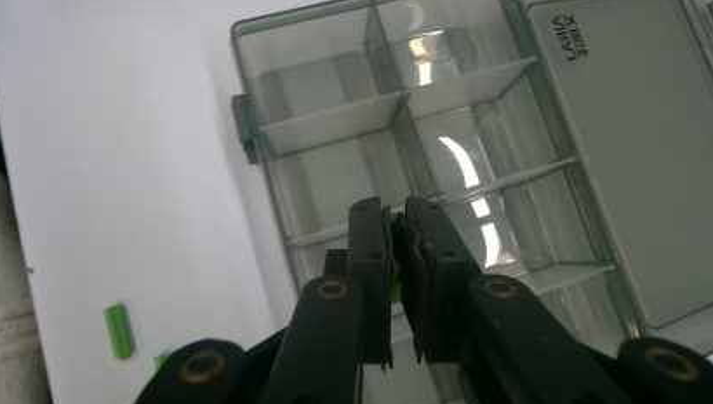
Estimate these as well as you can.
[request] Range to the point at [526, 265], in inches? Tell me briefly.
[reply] Relative to the camera, the point at [526, 265] sits at a depth of 7.7 in.
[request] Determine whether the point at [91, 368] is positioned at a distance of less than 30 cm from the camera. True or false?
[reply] True.
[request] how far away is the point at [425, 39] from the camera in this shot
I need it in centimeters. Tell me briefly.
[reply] The camera is separated from the point at [425, 39] by 21.2 cm.
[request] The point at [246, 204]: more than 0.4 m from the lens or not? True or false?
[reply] False.
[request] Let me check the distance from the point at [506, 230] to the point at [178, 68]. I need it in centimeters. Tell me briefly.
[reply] Taking depth into account, the point at [506, 230] and the point at [178, 68] are 19.5 cm apart.
